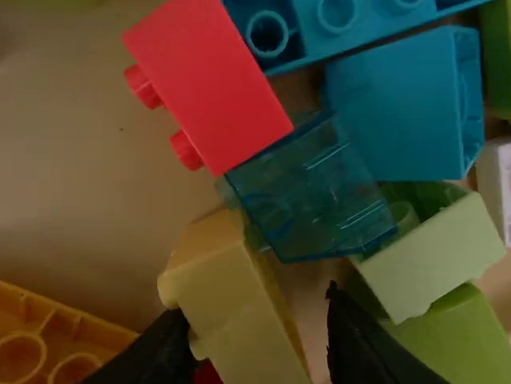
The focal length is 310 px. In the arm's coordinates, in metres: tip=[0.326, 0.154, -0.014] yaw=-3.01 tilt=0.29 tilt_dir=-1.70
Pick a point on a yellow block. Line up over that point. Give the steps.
Yellow block: pixel (235, 308)
Where the gripper would land: (263, 308)
Gap right in the image ~ -0.008 m
Gap up in the image ~ 0.013 m
Image right, in the arm's axes = (cos(yaw), sin(yaw)) = (cos(-3.01), sin(-3.01)) = (-0.991, -0.131)
Image up, in the arm's axes = (-sin(yaw), cos(yaw)) = (0.131, -0.991)
Move = gap right * image right + gap up * image up = -0.008 * (-0.991, -0.131) + 0.013 * (0.131, -0.991) = (0.010, -0.012) m
New position = tip + move = (0.326, 0.154) + (0.010, -0.012) = (0.336, 0.142) m
Length of the move = sqrt(0.010**2 + (-0.012)**2) = 0.016 m
Lined up to begin with (within 0.02 m)? 0.016 < 0.02, so yes
